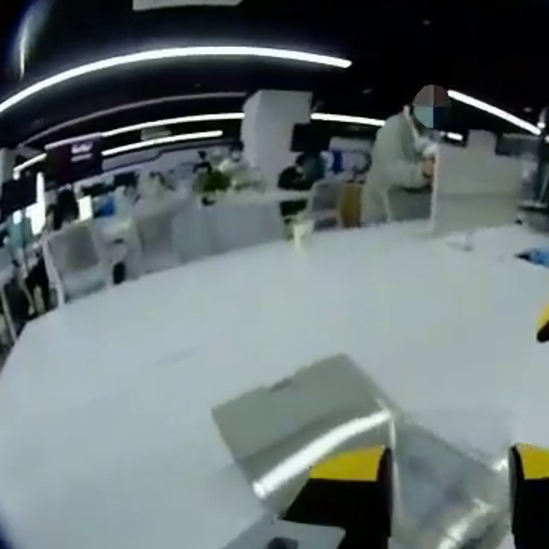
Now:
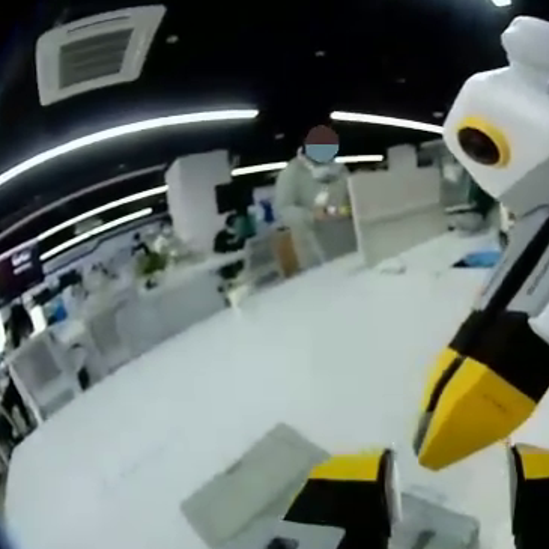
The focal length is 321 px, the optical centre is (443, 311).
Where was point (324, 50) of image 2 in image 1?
[430, 20]
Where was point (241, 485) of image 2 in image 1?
[285, 402]
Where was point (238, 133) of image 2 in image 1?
[326, 79]
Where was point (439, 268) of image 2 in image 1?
[504, 255]
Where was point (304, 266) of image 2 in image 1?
[366, 221]
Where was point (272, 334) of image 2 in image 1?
[331, 274]
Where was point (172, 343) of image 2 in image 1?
[223, 259]
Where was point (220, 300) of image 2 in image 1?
[280, 231]
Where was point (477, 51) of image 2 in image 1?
out of view
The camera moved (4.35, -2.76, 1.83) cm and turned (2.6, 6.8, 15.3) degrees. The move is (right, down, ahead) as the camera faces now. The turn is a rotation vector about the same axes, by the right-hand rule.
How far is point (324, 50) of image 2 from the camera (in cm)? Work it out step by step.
Match in image 1: (430, 20)
Lens distortion: too large to triangulate
Estimated depth ≈ 255.0 cm
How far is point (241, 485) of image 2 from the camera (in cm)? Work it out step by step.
Match in image 1: (285, 402)
Lens distortion: too large to triangulate
Estimated depth ≈ 23.0 cm
